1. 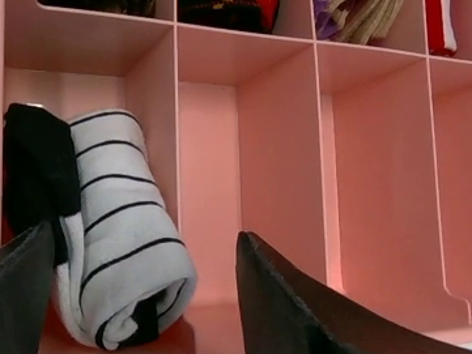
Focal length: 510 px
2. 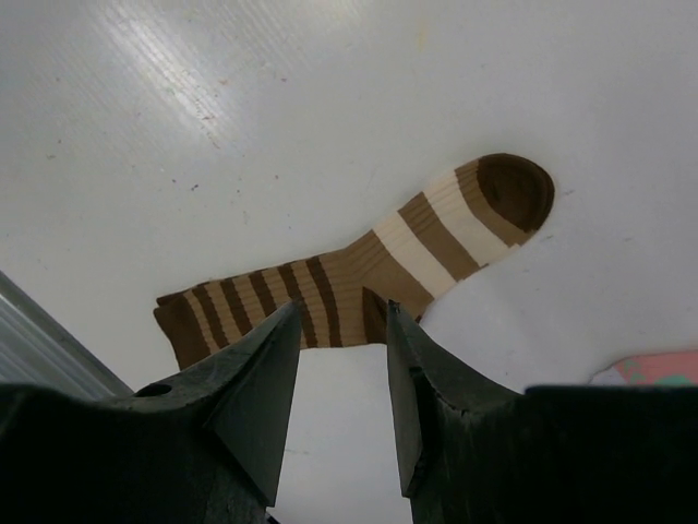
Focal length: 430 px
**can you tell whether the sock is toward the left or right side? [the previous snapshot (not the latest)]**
left

